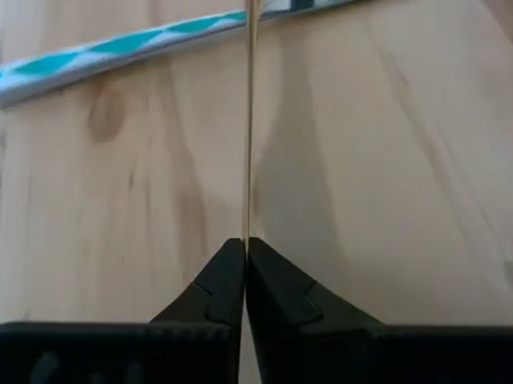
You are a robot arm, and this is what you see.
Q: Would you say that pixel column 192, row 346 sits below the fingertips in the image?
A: yes
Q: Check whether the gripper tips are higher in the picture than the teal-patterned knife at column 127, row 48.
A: no
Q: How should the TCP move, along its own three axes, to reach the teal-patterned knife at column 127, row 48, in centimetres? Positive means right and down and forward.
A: -4.6, -6.4, 5.8
